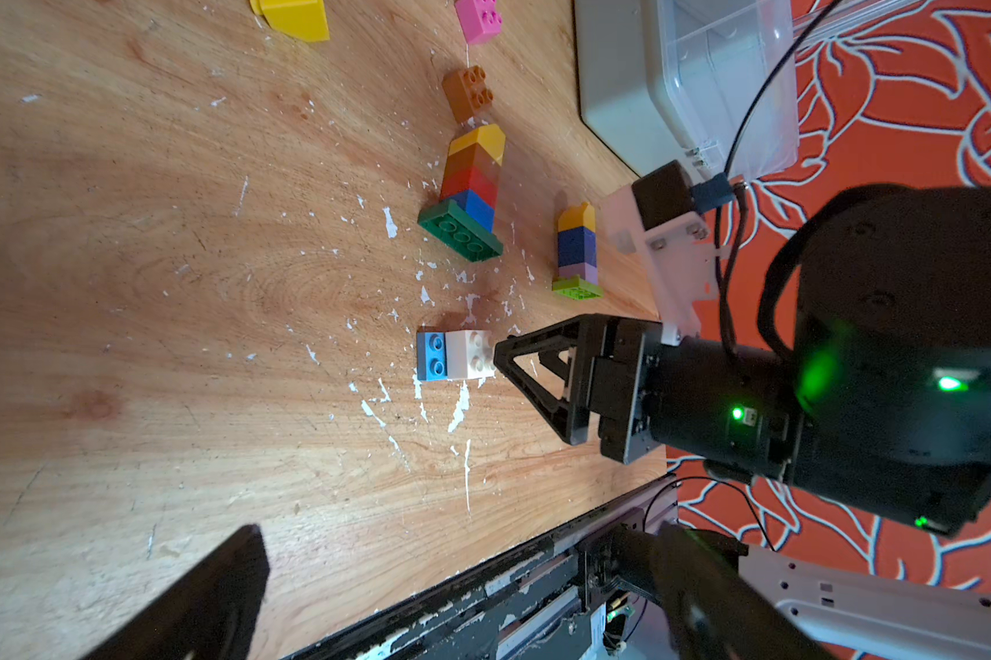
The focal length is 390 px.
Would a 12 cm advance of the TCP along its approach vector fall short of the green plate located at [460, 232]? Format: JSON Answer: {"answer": true}
